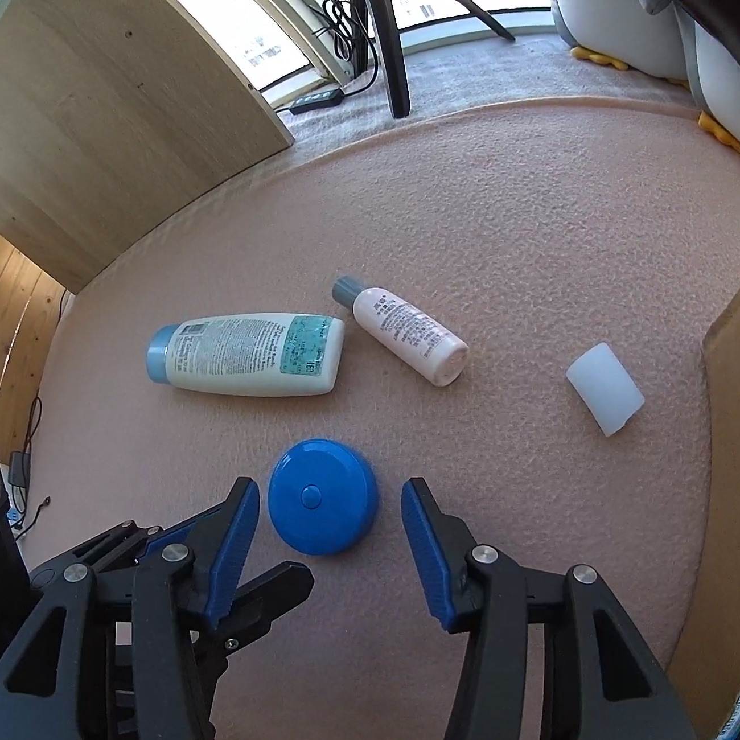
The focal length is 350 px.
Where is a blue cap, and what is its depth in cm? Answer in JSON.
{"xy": [321, 497], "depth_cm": 13.9}
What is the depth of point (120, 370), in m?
0.308
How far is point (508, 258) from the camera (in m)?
0.136
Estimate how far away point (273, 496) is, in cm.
15.2
